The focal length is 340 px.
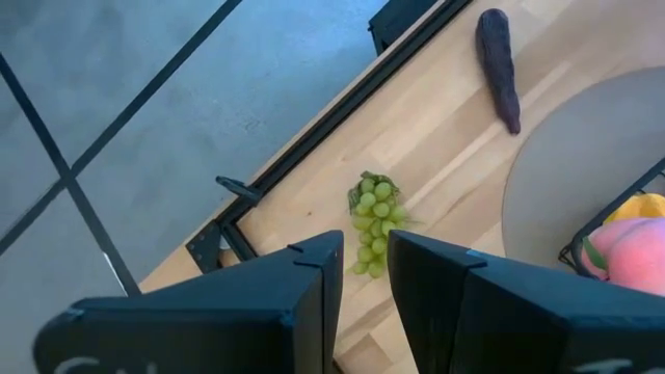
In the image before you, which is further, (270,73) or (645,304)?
(270,73)

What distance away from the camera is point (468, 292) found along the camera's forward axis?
6.2 centimetres

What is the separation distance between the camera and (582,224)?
392mm

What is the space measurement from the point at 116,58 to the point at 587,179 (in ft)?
7.175

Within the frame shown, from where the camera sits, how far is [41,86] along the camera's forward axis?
195.1cm

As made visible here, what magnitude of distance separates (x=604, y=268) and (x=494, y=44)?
0.289 metres

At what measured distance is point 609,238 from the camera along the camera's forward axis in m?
0.302

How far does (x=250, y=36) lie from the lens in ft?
5.250

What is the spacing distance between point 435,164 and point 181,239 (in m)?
1.355

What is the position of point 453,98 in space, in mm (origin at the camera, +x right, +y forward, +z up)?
(161, 458, 126)

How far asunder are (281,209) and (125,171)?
5.017ft

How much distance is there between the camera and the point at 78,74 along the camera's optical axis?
1.886 m

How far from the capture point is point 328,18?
149.5cm

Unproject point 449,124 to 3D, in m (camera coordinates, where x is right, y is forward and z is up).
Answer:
(0.154, 0.454, 0.090)

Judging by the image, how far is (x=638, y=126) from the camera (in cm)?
39.4

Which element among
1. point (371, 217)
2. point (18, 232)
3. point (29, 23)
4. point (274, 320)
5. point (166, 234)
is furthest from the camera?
point (29, 23)

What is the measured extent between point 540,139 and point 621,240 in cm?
16.7

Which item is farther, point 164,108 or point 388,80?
point 164,108

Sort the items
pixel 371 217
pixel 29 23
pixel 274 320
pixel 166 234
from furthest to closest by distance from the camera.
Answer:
pixel 29 23 → pixel 166 234 → pixel 371 217 → pixel 274 320

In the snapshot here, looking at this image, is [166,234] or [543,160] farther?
[166,234]

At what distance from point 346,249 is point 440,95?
0.249 meters

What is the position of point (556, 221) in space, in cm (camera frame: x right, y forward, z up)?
(26.5, 40.0, -3.8)

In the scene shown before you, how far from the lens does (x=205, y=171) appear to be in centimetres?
152.9
